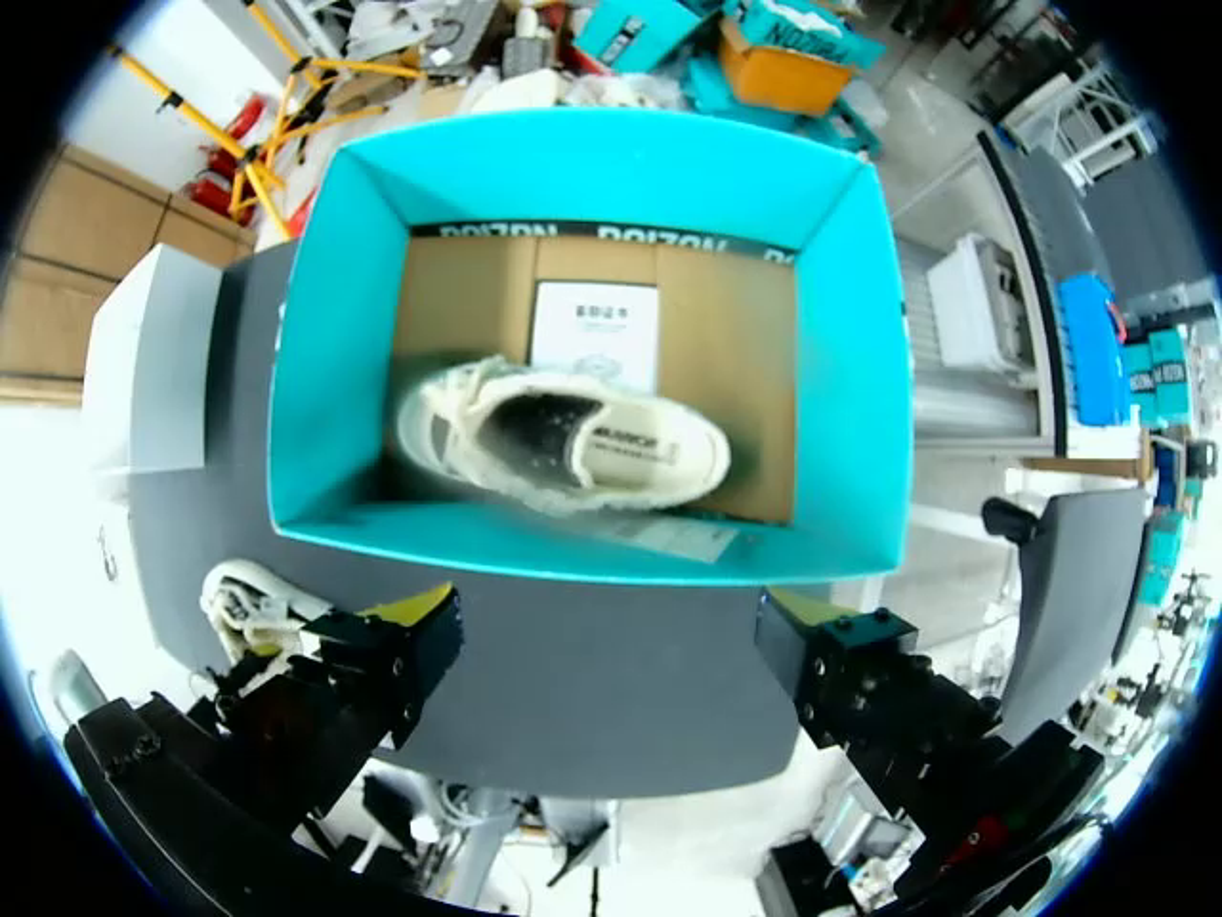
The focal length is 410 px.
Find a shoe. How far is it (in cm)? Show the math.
Pixel: (566, 444)
Opposite edges: (540, 511), (581, 375)
Size in the image = sqrt((581 - 540)**2 + (511 - 375)**2) = 142 px
Physical size ~ 8.9 cm
Depth = focal length * physical size / size in the image = 410 * 8.9 / 142 = 25.7 cm
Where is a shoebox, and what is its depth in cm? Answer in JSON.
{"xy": [426, 249], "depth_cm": 33.6}
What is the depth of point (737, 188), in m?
0.253
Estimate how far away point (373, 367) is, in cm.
30.9
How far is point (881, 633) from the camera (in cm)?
6.6
